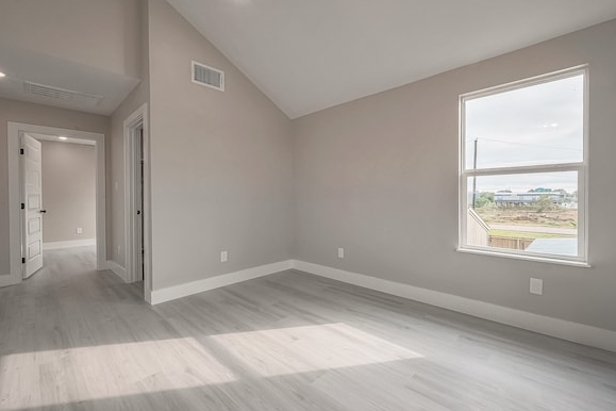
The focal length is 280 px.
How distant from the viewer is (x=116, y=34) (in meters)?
3.06

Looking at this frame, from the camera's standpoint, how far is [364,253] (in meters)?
3.57

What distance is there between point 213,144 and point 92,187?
17.0ft

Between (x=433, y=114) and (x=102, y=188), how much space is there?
500 centimetres

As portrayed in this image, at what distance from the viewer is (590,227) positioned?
2.06 meters

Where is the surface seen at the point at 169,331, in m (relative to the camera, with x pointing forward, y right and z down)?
(2.46, -1.20, 1.09)

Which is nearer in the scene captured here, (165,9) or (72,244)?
(165,9)

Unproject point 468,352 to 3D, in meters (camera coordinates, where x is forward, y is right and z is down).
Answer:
(2.04, 1.20, 1.10)

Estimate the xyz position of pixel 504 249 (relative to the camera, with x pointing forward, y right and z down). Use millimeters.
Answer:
(2518, 1838, 409)

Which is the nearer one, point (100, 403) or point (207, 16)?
point (100, 403)

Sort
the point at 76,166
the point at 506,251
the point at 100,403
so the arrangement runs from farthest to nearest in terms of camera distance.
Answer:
the point at 76,166 > the point at 506,251 > the point at 100,403

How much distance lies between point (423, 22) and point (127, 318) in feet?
12.8

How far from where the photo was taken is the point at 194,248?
338cm

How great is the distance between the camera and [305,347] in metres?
2.18

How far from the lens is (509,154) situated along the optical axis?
2489 millimetres

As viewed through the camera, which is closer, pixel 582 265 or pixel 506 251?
pixel 582 265

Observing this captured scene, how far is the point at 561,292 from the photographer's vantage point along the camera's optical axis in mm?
2182

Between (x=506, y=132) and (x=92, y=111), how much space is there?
18.3 ft

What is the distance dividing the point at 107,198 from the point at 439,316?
5.06 meters

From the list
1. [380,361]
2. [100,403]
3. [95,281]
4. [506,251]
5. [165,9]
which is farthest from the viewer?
[95,281]

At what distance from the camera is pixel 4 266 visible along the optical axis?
3.77 meters

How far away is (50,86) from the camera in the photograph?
3.40 meters

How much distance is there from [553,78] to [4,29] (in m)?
4.76
